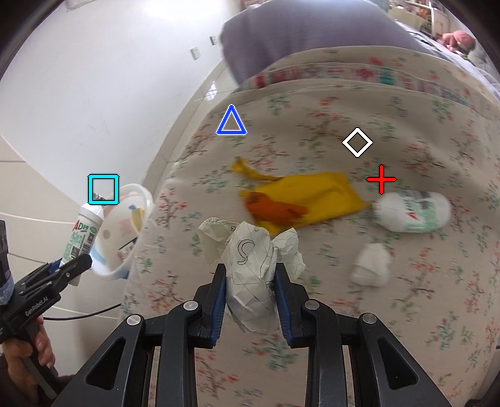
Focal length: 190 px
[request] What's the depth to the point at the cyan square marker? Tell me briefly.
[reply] It's about 508 mm away.
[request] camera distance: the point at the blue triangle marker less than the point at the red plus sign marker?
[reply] No.
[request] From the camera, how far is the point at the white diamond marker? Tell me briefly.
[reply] I'd estimate 177 mm.
